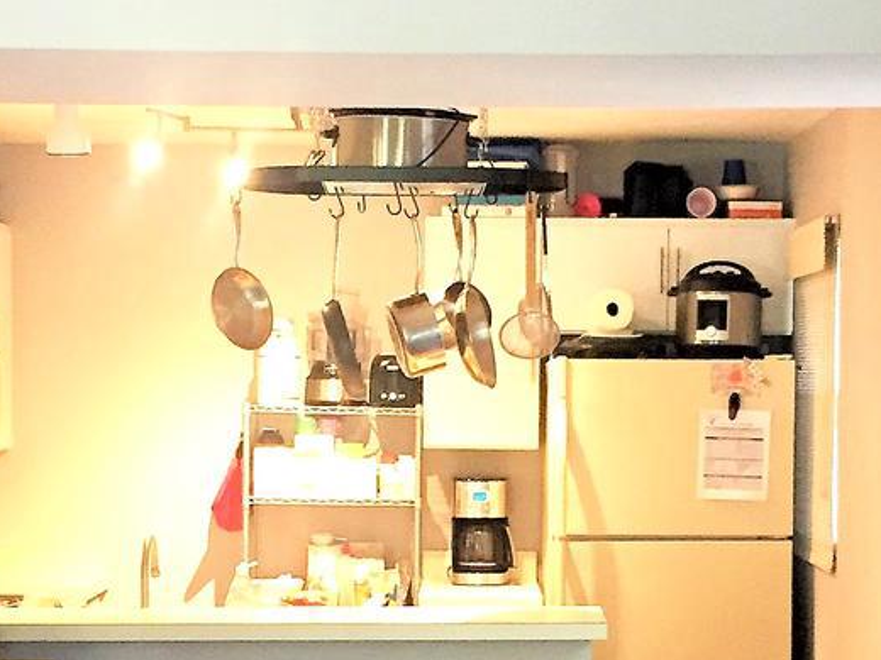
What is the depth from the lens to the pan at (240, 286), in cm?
561.7
